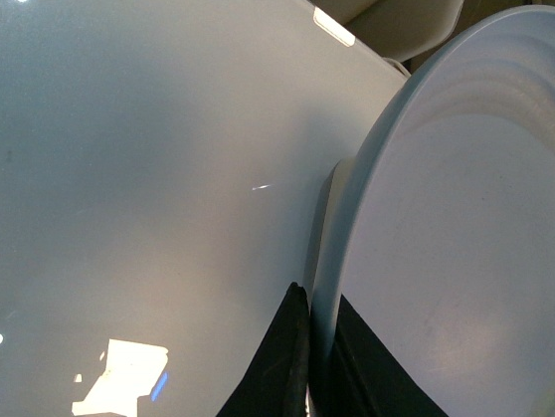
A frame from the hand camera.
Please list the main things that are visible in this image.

Pale plate, black gripper fingers, grey surface

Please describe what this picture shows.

A black gripper grasps the rim of a pale, round plate above a smooth grey surface with bright patches of reflected light.

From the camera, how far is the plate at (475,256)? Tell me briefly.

5.7 inches or so.

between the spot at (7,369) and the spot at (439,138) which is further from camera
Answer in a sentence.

The spot at (7,369) lies farther out.

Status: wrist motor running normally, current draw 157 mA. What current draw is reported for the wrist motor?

The reported current draw is 157 mA.

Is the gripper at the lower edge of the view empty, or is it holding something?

The gripper is holding something.

